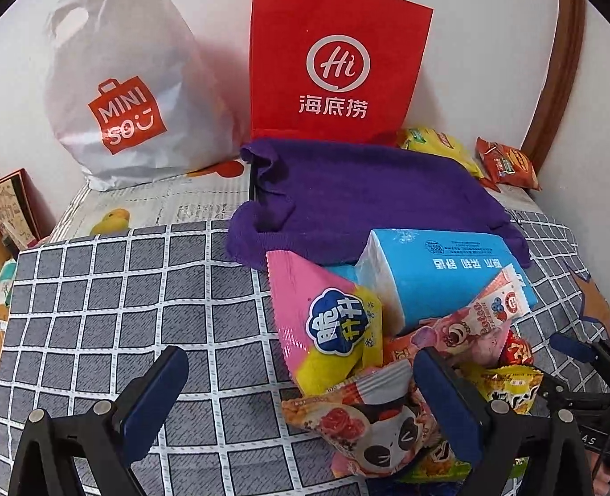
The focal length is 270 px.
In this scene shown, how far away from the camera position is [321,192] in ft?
1.107

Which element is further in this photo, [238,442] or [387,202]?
[387,202]

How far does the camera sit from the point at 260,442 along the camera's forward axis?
14.3 centimetres

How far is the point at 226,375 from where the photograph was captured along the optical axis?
175 millimetres

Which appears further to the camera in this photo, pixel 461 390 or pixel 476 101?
pixel 476 101

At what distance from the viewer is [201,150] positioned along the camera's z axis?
33.9 centimetres

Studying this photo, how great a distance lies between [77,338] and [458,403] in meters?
0.272

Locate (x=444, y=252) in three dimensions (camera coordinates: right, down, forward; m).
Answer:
(0.112, 0.002, 0.199)

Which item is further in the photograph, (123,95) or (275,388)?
(123,95)

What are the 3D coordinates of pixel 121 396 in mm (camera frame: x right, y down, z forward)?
(-59, 46, 63)

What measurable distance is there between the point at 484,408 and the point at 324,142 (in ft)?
1.232

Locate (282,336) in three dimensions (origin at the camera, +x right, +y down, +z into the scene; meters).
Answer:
(-0.013, 0.050, 0.149)

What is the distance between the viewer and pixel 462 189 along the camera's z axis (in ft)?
1.223

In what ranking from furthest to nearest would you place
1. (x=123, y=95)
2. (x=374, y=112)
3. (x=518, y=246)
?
(x=374, y=112)
(x=518, y=246)
(x=123, y=95)

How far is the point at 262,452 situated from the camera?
0.138m

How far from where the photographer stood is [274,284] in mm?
164

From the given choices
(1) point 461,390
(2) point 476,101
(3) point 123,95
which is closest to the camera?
(1) point 461,390

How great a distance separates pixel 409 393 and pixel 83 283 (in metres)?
0.285

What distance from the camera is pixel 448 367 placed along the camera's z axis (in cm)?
8.2

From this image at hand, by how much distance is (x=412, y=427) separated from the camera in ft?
0.309

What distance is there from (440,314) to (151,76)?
36.1cm

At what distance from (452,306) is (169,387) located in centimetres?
17.6

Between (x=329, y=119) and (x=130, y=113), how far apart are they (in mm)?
267
